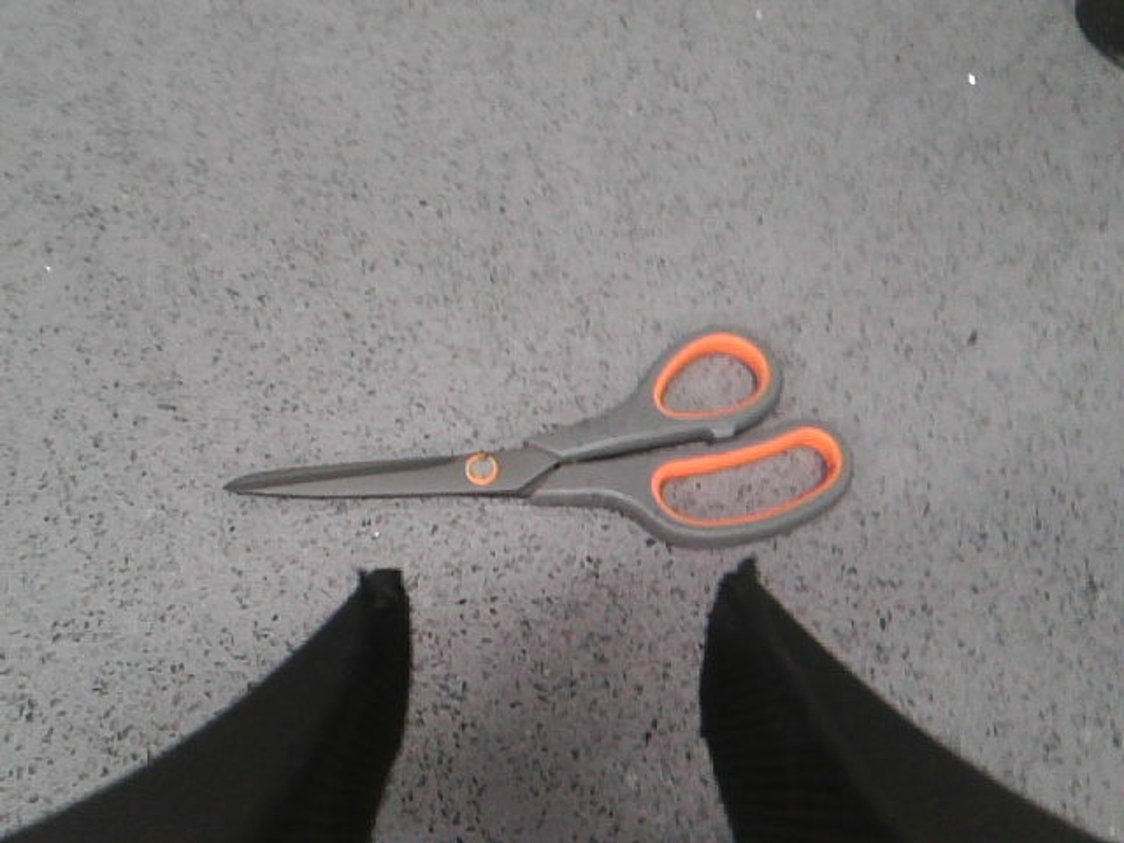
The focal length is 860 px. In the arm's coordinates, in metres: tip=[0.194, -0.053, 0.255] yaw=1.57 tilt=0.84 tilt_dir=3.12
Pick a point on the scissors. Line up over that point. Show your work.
Scissors: at (615, 461)
Where the gripper would land: (533, 746)
Error right in the image: about 0.024 m
Error up in the image: about 0.085 m
Image right, in the arm's axes = (cos(yaw), sin(yaw)) = (cos(1.57), sin(1.57)) = (0.001, 1.000)
Image up, in the arm's axes = (-sin(yaw), cos(yaw)) = (-1.000, 0.001)
Move = error right * image right + error up * image up = 0.024 * (0.001, 1.000) + 0.085 * (-1.000, 0.001) = (-0.085, 0.024) m
Goal = tip + move = (0.194, -0.053) + (-0.085, 0.024) = (0.109, -0.029) m
Distance to move = sqrt((-0.085)^2 + 0.024^2) = 0.088 m
Lined up to begin with (within 0.02 m)? 0.088 >= 0.02, so no
